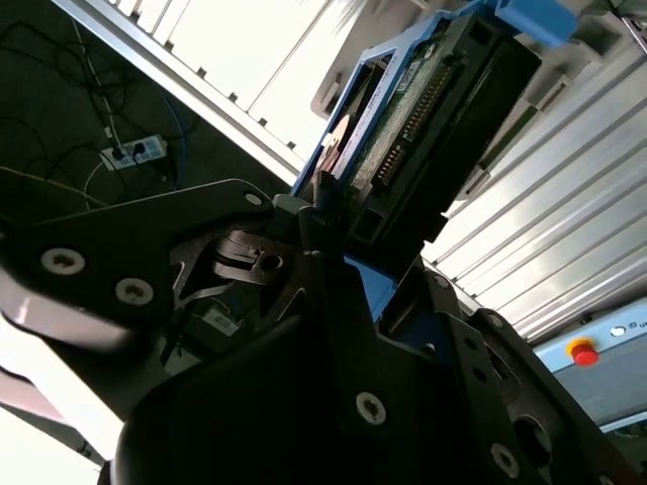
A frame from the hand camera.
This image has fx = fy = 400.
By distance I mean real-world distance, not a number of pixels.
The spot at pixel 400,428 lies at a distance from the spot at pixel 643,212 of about 0.539 meters.
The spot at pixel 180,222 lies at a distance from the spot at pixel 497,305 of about 0.546 meters.
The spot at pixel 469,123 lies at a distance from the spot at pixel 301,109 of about 0.339 meters.
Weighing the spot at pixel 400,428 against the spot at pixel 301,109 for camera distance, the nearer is the spot at pixel 400,428.
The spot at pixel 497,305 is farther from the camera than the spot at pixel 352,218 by 0.430 meters.
